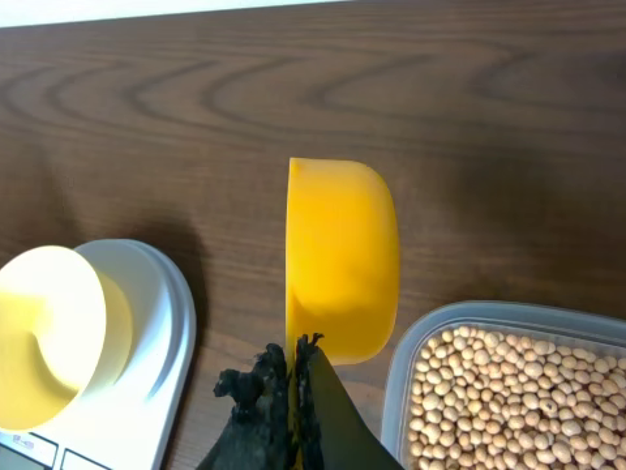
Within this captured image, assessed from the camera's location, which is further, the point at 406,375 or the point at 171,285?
the point at 171,285

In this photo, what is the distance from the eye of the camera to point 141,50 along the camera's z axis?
0.439 meters

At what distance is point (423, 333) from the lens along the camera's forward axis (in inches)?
8.82

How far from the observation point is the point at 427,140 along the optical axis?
0.334 meters

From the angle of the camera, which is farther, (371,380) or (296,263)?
(371,380)

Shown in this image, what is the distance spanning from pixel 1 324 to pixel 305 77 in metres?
0.314

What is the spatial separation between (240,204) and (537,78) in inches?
9.77

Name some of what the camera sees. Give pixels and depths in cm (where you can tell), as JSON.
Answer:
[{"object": "yellow scoop", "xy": [342, 255], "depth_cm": 11.2}, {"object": "clear container", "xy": [518, 317]}]

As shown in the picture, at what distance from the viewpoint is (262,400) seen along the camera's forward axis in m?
0.075

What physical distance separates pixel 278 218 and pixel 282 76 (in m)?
0.139

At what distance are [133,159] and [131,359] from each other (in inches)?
7.79

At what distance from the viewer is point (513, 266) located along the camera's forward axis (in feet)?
0.955

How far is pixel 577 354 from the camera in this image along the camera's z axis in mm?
224

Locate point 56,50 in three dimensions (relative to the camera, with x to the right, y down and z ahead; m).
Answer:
(-0.304, -0.219, 0.474)

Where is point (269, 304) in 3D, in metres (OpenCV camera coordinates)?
(-0.034, 0.053, 0.320)

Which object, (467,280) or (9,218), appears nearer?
(467,280)

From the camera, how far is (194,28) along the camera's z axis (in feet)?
1.411

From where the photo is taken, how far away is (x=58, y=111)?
440 millimetres
